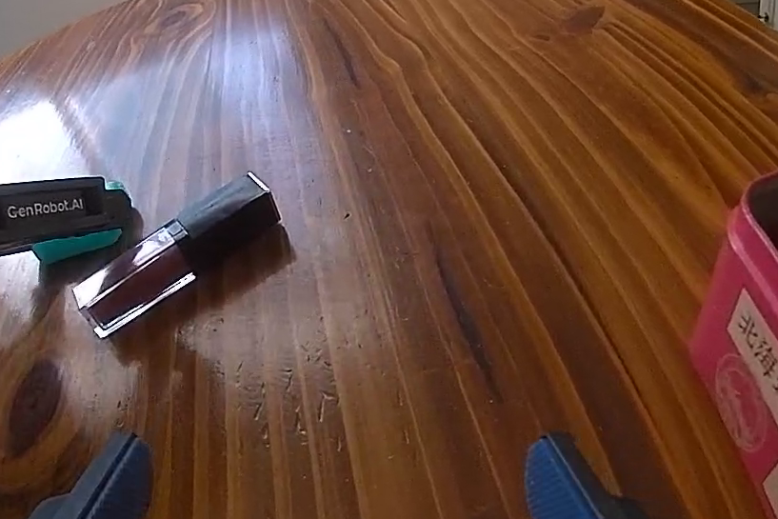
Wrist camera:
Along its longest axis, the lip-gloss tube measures 9 cm.
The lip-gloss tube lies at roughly 23 cm from the camera.
